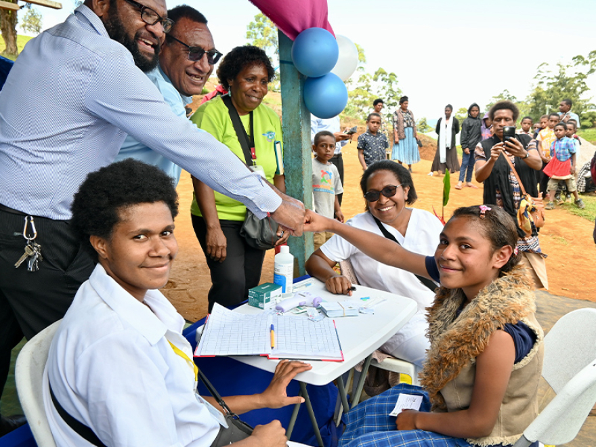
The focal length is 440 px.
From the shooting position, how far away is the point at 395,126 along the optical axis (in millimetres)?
12234

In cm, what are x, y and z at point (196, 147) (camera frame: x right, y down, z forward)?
(-41, -31, 176)

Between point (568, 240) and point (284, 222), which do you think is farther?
point (568, 240)

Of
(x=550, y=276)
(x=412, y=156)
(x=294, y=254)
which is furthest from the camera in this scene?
(x=412, y=156)

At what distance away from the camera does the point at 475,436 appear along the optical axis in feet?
4.80

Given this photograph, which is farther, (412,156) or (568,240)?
(412,156)

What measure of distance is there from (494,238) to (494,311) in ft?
1.07

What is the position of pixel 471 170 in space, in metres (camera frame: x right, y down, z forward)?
(4.93, -1.51, 12.45)

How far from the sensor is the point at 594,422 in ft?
9.25

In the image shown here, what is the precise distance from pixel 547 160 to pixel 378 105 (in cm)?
382

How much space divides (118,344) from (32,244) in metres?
0.83

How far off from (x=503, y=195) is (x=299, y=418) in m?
2.81

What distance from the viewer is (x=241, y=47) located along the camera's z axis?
3064 millimetres

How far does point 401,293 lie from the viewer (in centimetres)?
266

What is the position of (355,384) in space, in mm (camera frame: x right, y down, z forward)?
(335, 941, 2566)

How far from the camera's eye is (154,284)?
130 cm

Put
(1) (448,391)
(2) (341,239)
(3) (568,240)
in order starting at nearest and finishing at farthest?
(1) (448,391)
(2) (341,239)
(3) (568,240)

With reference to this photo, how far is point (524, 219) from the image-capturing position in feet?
12.2

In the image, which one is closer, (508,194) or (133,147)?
(133,147)

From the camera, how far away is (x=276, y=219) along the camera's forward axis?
213 centimetres

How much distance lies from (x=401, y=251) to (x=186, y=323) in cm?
256

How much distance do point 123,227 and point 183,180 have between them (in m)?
13.8

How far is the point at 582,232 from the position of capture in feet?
28.1
